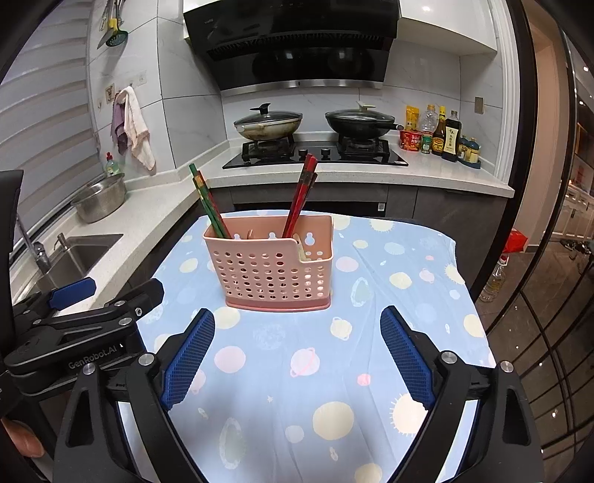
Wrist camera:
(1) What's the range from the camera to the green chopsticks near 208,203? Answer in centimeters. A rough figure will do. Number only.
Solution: 33
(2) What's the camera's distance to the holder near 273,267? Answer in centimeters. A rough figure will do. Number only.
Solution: 32
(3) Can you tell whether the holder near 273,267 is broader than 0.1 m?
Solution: Yep.
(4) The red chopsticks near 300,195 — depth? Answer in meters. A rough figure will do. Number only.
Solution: 0.31
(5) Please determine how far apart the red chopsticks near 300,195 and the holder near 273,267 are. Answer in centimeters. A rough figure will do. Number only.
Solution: 11
